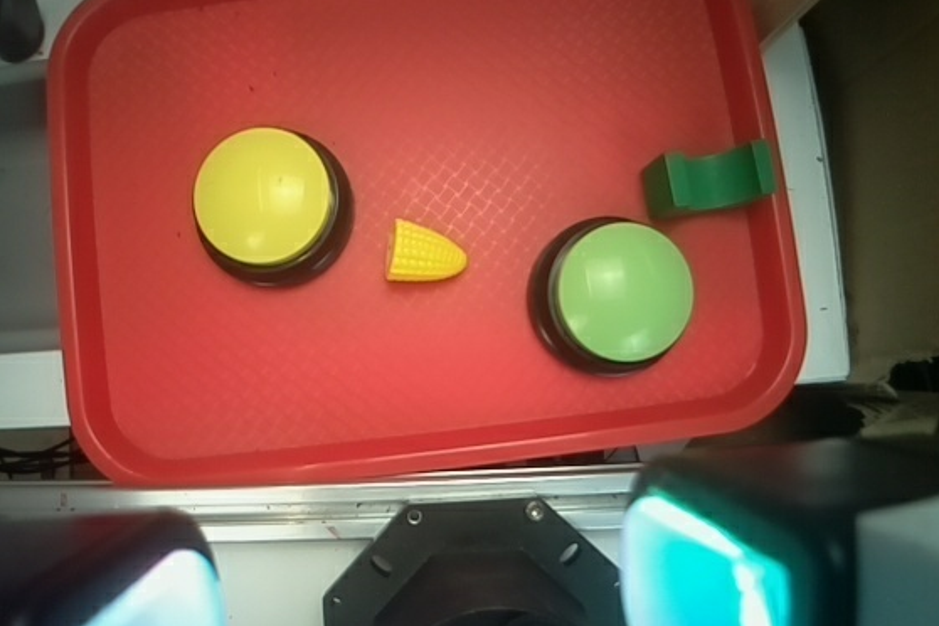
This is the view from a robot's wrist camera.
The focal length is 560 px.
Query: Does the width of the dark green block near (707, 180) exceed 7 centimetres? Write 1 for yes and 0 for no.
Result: 0
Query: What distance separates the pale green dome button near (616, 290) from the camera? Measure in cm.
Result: 27.3 centimetres.
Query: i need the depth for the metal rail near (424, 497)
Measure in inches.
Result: 11.1 inches.
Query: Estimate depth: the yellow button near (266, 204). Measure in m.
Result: 0.271 metres.
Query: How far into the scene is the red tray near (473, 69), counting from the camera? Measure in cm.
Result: 30.8 centimetres.
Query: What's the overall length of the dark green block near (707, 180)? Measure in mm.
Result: 67 millimetres.
